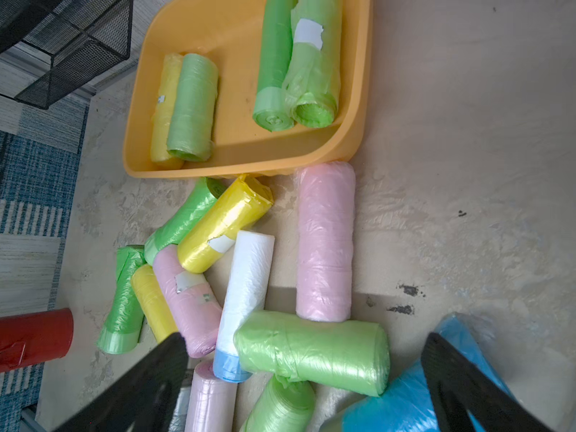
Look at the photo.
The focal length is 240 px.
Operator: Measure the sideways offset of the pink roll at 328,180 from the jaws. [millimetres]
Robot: Maybe 21 millimetres right.
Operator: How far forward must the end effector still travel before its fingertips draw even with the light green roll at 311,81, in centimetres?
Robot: Estimated 20.0 centimetres.
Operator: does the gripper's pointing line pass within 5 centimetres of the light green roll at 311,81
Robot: no
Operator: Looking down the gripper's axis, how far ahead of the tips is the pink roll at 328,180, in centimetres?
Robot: Roughly 14.9 centimetres.
